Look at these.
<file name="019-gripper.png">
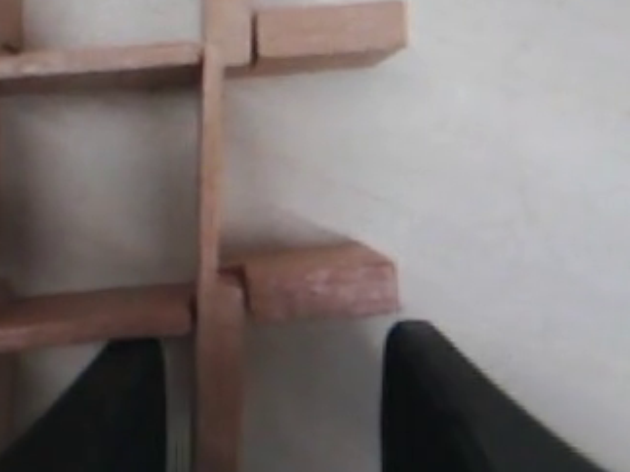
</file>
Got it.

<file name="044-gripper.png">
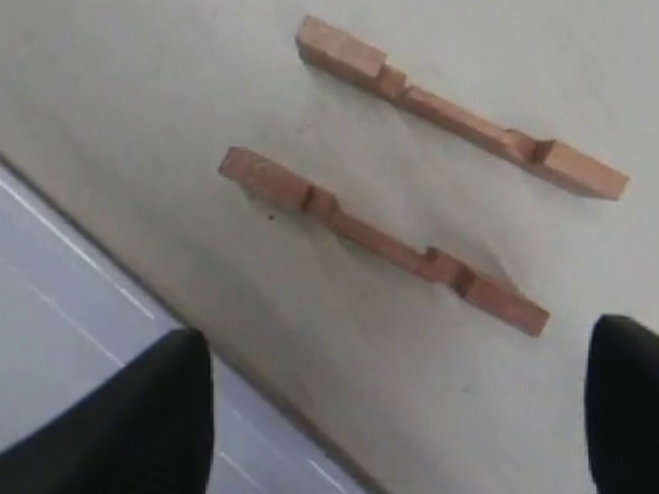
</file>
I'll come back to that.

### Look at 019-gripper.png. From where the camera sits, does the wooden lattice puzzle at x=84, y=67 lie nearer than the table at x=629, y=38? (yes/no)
Yes

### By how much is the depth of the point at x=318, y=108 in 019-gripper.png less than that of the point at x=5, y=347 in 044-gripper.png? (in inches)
2 in

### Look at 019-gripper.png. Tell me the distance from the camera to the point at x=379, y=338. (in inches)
6 in

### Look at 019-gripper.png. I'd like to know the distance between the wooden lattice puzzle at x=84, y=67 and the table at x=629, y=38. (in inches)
3 in

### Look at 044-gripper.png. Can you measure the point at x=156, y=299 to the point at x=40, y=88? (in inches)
2 in

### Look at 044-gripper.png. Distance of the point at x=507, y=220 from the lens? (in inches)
7 in

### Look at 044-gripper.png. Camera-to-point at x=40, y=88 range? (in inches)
7 in

